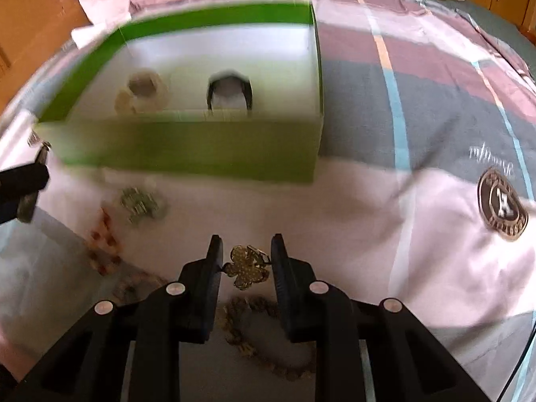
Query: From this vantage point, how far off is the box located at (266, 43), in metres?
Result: 0.280 metres
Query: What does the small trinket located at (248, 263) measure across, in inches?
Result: 0.8 inches
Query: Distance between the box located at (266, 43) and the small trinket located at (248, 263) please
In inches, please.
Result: 10.7 inches
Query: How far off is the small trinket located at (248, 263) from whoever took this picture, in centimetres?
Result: 11.9 centimetres
